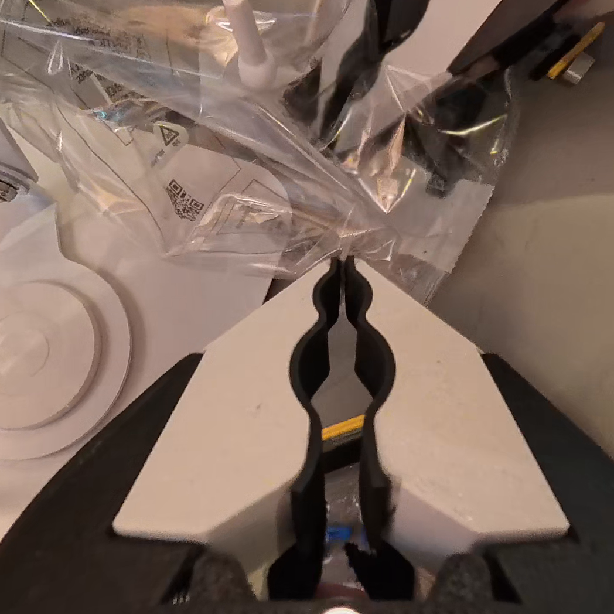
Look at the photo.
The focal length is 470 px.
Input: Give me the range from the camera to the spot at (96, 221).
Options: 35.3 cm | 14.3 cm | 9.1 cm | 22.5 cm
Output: 22.5 cm
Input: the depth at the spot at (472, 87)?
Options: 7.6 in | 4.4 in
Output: 7.6 in
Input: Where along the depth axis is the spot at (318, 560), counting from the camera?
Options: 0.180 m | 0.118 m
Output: 0.180 m
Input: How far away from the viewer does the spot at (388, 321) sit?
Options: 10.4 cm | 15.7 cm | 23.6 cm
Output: 10.4 cm
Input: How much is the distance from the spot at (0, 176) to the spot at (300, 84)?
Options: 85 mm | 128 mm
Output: 128 mm
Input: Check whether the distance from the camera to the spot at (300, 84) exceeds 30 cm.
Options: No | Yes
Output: No
